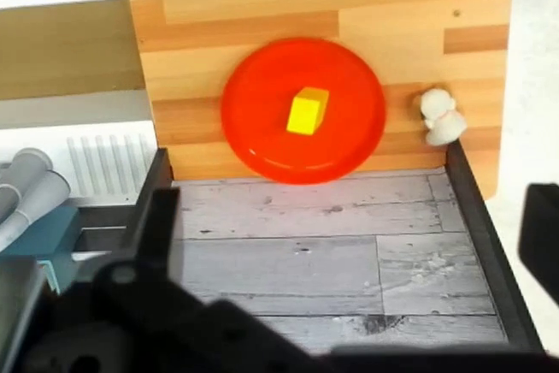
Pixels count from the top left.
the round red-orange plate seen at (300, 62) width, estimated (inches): 7.2
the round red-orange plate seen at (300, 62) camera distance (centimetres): 69.1
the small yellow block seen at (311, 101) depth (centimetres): 67.3
